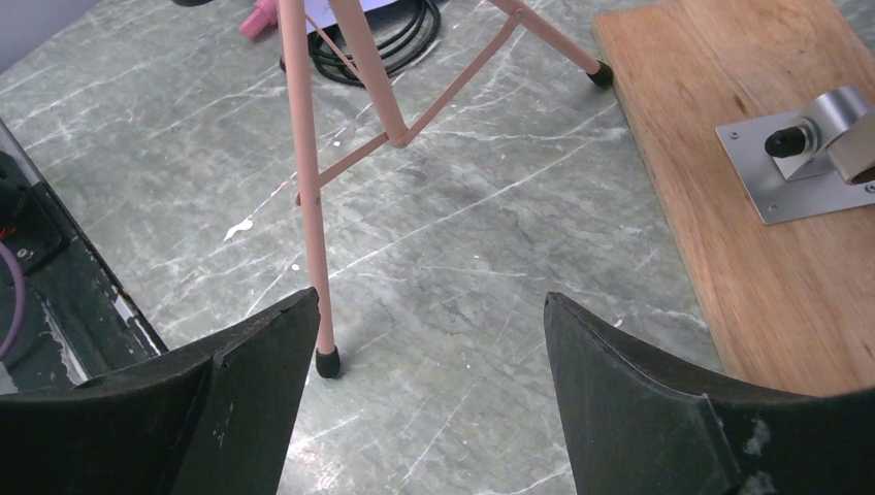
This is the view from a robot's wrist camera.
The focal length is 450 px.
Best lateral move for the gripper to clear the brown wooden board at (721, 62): left.
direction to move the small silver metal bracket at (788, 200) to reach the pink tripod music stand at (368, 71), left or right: left
